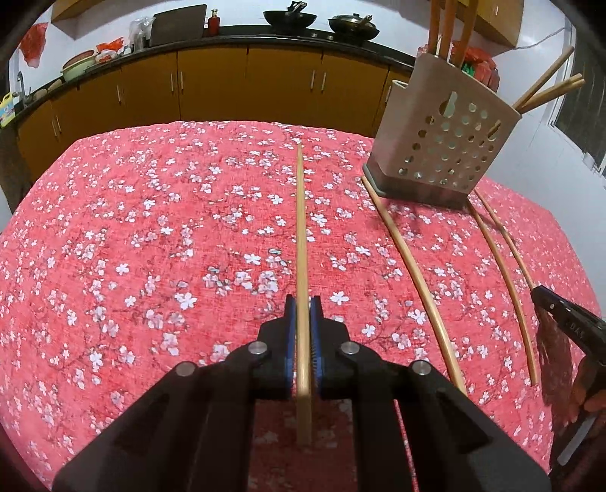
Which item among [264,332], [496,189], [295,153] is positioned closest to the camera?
[264,332]

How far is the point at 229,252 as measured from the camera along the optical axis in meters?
0.15

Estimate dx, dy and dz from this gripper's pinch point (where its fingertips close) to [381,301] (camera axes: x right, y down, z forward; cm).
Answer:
(5.1, 0.0, 1.0)

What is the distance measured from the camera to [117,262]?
0.12 m

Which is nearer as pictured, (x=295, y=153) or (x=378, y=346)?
(x=378, y=346)

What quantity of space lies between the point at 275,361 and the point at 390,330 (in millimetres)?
86

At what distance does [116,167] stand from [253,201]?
0.18m

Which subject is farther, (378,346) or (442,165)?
(442,165)

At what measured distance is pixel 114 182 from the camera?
6.85 inches

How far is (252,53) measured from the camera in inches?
32.98

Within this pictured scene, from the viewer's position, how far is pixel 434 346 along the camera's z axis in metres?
0.12

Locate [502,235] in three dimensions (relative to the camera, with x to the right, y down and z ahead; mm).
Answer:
(265, -16, 223)

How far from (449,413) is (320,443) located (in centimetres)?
7.0

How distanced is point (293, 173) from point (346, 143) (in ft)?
0.35

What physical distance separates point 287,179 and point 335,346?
0.16 m

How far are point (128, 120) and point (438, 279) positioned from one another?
5.286 ft

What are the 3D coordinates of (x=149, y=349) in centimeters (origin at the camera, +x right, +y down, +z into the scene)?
(-8.2, 5.5, 9.7)

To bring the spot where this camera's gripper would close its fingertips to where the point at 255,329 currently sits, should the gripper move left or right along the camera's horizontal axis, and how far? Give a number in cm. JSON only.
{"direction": "left", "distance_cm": 2.5}

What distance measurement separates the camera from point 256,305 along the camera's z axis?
127mm

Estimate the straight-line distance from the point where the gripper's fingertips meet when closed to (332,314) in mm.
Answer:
19

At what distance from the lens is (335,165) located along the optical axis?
0.761ft

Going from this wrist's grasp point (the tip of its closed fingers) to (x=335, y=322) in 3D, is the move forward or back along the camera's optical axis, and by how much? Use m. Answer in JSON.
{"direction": "back", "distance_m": 0.037}

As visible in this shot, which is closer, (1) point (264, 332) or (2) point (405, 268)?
(1) point (264, 332)

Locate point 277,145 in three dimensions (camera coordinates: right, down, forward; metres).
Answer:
(-0.027, -0.113, 0.243)

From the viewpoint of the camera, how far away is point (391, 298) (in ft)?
0.47

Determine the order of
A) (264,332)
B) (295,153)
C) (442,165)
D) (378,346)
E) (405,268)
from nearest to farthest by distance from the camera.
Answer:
1. (264,332)
2. (378,346)
3. (405,268)
4. (442,165)
5. (295,153)

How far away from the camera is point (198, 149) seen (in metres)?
0.22
